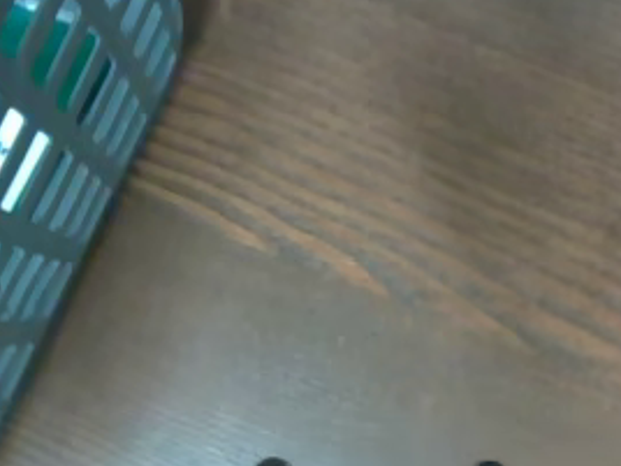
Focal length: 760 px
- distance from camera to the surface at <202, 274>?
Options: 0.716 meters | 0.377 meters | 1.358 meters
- 0.377 meters
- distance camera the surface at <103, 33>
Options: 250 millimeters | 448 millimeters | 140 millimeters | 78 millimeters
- 250 millimeters
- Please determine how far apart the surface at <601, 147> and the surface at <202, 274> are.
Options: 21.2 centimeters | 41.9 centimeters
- 21.2 centimeters
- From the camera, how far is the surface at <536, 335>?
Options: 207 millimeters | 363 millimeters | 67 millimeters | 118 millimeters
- 363 millimeters
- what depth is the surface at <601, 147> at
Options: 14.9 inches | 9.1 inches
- 14.9 inches
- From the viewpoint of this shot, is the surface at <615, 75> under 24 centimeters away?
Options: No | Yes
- No
